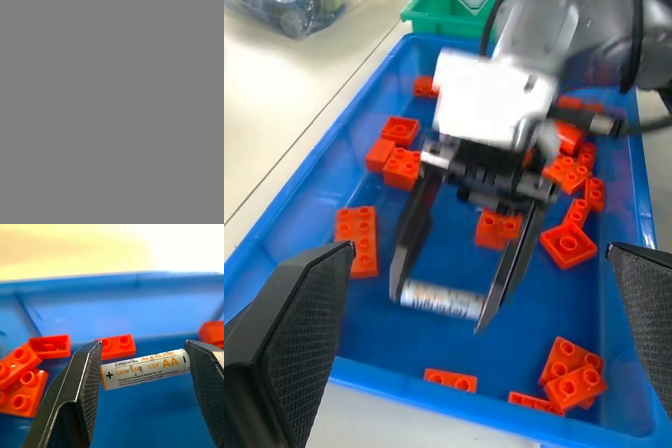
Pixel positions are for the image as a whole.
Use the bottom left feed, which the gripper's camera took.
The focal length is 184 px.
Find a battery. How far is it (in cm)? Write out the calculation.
Position in the image: (146, 369)
Endpoints: (142, 356), (147, 382)
Apparent size = √((147 - 142)² + (382 - 356)²) = 26 px
True size ≈ 1.4 cm
Distance = focal length · true size / apparent size = 184 · 1.4 / 26 = 9.9 cm
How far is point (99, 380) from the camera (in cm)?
9.4
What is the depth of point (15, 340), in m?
0.14
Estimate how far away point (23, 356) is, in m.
0.12
